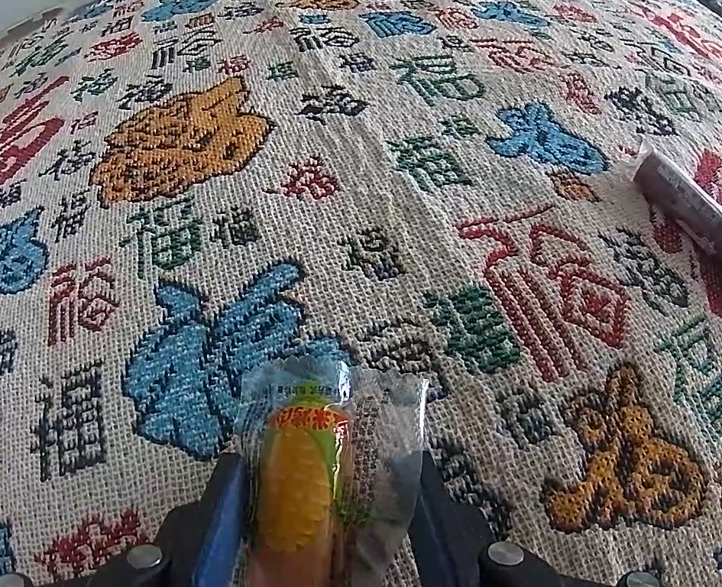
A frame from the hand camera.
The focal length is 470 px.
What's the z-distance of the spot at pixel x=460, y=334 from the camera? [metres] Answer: 0.148 m.
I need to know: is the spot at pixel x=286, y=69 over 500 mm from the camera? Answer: No.
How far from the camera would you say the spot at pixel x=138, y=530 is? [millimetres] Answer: 112 mm.
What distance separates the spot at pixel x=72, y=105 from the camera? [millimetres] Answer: 249 mm.
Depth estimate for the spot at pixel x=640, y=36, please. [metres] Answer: 0.319 m.
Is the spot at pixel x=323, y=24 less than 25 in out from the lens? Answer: Yes.
